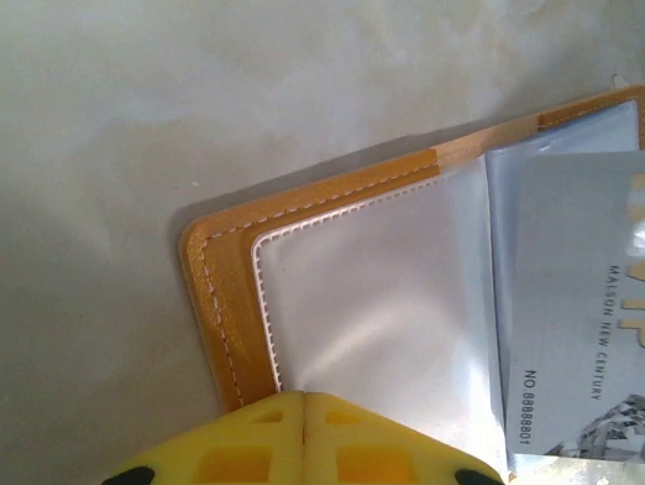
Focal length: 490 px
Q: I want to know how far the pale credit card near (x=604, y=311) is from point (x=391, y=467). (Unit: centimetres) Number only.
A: 7.3
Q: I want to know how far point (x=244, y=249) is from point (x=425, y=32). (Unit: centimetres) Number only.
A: 6.3
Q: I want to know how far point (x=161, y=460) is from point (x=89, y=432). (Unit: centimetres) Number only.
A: 1.7
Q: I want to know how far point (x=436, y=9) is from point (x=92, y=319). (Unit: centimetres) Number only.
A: 9.4
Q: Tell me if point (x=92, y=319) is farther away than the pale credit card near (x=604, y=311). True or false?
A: false
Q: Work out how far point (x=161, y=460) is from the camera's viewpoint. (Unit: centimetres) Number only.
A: 6.5
